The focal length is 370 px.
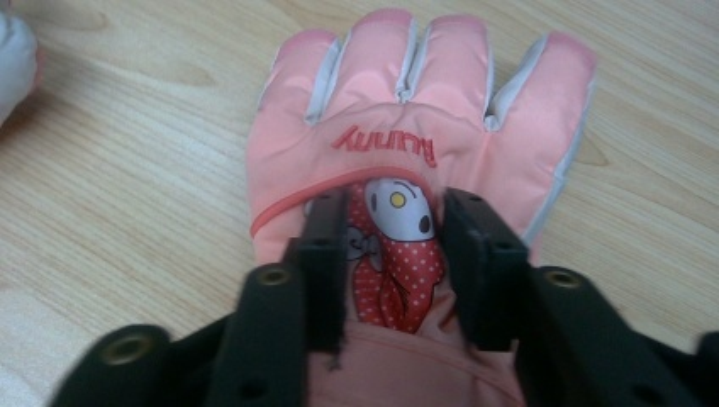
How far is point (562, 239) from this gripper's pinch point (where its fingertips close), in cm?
8.0

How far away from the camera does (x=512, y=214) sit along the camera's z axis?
10.0 cm

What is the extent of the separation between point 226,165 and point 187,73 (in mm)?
45

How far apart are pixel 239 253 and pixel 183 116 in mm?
59

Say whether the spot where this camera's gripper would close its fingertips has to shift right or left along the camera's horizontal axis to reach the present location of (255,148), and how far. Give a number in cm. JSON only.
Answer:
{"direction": "left", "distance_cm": 3.7}

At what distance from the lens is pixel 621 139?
6.76 inches

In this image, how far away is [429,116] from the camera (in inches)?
3.95

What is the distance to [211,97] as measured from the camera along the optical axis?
14.5 cm

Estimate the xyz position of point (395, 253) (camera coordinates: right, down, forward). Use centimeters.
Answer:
(0.9, 1.3, 9.2)

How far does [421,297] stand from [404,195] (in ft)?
0.083

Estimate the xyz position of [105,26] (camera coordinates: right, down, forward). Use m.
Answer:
(-0.103, -0.072, 0.150)

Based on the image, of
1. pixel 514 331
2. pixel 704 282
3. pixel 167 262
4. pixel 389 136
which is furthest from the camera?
pixel 704 282

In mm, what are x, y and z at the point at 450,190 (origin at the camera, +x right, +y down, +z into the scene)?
(24, -3, 97)

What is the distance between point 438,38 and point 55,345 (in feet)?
0.492

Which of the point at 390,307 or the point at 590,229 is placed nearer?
the point at 390,307

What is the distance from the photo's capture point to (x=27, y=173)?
4.81 inches

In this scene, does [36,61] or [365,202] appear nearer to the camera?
[365,202]

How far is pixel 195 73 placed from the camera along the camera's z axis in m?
0.148

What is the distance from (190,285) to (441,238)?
80mm

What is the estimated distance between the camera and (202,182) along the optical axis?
0.431 ft

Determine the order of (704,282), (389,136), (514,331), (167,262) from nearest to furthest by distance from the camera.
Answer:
(514,331)
(389,136)
(167,262)
(704,282)

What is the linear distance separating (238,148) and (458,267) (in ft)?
0.308

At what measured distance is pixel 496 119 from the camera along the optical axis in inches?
4.15

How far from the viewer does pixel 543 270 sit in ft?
0.232

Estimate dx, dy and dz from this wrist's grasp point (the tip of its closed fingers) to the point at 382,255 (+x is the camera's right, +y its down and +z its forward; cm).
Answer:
(-0.3, 0.7, -2.0)

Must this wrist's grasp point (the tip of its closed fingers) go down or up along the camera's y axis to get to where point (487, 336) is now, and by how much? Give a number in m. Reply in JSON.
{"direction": "down", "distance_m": 0.022}

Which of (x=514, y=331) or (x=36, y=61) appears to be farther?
(x=36, y=61)
